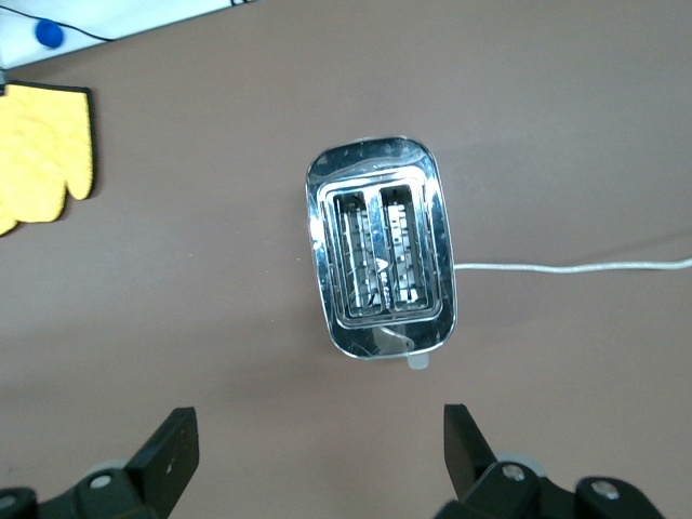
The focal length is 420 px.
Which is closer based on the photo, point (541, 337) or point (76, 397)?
point (541, 337)

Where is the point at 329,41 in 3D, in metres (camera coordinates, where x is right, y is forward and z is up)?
(-0.029, 0.632, 0.334)

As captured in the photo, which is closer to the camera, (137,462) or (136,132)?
(137,462)

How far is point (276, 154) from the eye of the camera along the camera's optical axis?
0.65 m

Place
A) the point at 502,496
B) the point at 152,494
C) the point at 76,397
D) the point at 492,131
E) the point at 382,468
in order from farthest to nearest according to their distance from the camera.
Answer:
1. the point at 76,397
2. the point at 382,468
3. the point at 492,131
4. the point at 152,494
5. the point at 502,496

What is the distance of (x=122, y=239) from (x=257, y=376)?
321 mm

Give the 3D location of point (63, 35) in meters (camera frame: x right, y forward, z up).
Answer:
(-0.466, 0.677, 0.369)

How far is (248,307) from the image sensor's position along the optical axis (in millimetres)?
676

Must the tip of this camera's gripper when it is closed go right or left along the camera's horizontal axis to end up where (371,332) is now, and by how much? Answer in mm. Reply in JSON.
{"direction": "right", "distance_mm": 37}

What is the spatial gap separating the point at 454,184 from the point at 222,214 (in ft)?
1.20

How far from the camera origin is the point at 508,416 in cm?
63.6

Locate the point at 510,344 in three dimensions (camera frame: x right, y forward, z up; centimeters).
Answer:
(24.5, 62.9, -12.6)

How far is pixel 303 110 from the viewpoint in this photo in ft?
2.11

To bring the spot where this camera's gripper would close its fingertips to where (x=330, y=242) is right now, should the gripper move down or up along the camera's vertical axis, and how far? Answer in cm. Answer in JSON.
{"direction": "up", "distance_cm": 8.1}

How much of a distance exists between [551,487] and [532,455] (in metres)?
0.62

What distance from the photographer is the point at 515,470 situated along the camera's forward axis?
10.4 cm

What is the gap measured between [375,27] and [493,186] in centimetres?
29.6

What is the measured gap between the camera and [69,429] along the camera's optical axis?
2.383ft

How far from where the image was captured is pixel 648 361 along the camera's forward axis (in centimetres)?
60.6

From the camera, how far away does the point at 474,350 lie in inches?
25.05

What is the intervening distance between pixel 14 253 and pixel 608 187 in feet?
3.17

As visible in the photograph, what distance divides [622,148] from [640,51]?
13.5 centimetres

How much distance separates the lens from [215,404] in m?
0.69

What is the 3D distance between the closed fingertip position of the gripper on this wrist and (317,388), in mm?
529

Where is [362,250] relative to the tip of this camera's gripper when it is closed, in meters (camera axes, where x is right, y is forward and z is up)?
(0.027, 0.321, 0.072)

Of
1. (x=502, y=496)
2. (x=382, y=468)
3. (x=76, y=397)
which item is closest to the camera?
(x=502, y=496)

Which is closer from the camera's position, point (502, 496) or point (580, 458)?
point (502, 496)
